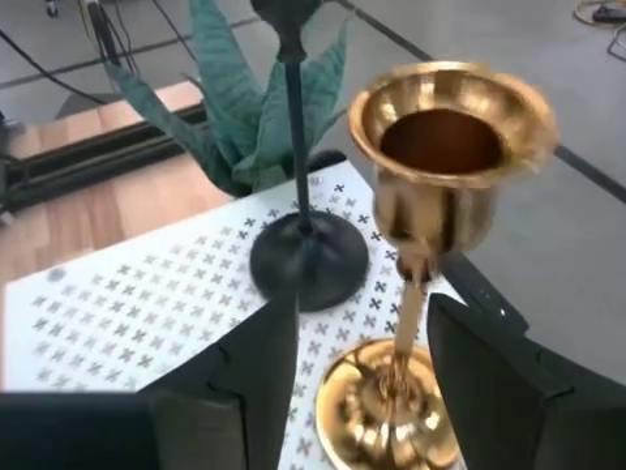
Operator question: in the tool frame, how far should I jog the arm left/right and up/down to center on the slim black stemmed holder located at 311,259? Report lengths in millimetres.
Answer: Move 18 mm to the left and 36 mm down.
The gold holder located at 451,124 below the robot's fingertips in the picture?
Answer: No.
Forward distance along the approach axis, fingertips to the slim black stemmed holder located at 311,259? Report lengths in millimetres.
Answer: About 114 mm.
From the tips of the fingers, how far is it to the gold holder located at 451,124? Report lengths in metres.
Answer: Looks like 0.05 m.
